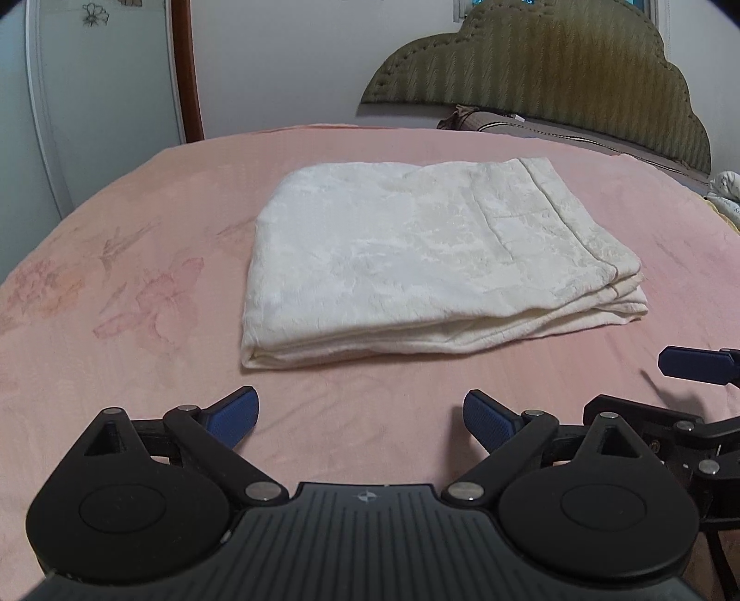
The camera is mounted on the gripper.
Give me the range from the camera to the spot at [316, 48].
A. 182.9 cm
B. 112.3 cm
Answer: B
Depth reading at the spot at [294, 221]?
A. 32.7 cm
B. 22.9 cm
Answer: B
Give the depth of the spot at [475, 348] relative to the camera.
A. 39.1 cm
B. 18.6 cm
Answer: B
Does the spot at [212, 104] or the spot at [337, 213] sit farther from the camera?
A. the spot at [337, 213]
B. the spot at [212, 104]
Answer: B
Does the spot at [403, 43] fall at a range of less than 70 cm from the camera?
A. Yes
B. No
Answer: B
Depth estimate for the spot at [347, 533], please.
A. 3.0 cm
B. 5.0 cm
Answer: B
